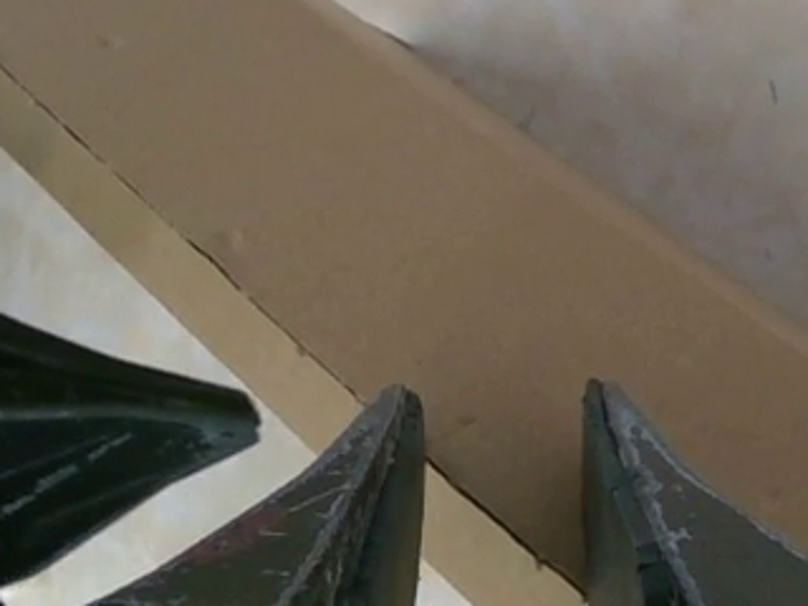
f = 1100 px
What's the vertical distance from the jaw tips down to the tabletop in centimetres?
Approximately 22.6 centimetres.

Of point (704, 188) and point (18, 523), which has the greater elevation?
Point (18, 523).

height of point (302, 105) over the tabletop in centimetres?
Approximately 19.0 centimetres.

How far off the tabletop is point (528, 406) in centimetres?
Approximately 20.8 centimetres.

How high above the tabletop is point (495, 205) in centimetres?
Approximately 18.2 centimetres.

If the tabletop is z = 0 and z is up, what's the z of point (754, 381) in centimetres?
Approximately 17.5 centimetres.

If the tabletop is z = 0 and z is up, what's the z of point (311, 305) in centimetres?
Approximately 21.7 centimetres.

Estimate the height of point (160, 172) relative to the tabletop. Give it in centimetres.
Approximately 21.7 centimetres.

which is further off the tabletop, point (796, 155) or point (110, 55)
Point (110, 55).

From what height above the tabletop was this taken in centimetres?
Approximately 36.1 centimetres.

